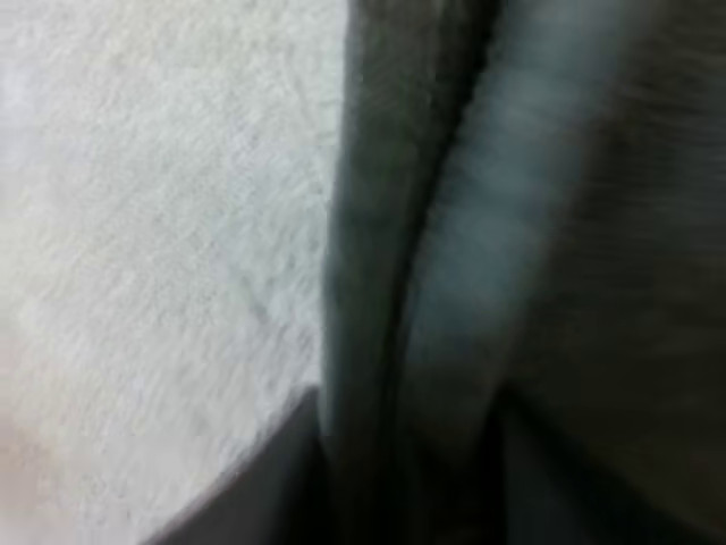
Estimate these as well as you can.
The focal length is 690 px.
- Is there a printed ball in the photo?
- No
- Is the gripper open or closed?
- It's too blurry and close-up to tell whether the gripper is open or closed.
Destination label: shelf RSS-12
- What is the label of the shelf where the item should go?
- RSS-12
- I want to know how far the spot at (x=546, y=285) is from the camera. Use inches.
- 5.2 in
- Estimate, in the real 3D scene, the distance from the spot at (x=546, y=285) to pixel (x=328, y=214). Use inches.
- 3.4 in
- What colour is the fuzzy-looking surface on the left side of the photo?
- White or pale grey
- how far behind pixel (x=328, y=214), depth-wise, is pixel (x=26, y=417) (inches)?
- 4.9 in
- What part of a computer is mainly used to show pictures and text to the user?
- The monitor
